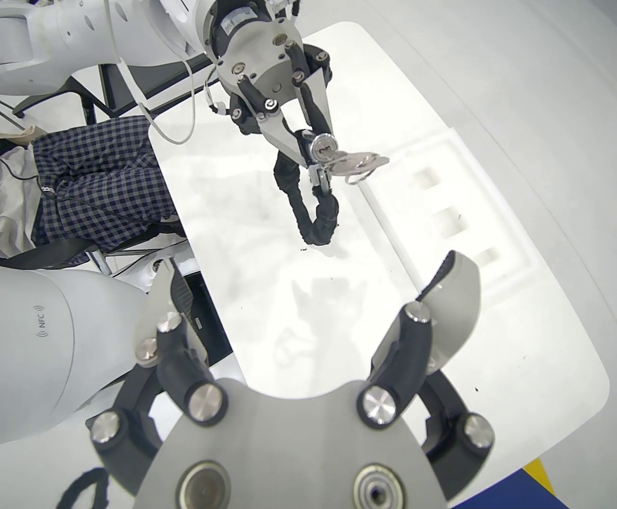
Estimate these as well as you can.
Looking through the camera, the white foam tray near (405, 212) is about 42.4 cm away.
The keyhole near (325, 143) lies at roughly 15.2 cm from the camera.
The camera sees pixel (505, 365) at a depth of 38.0 cm.
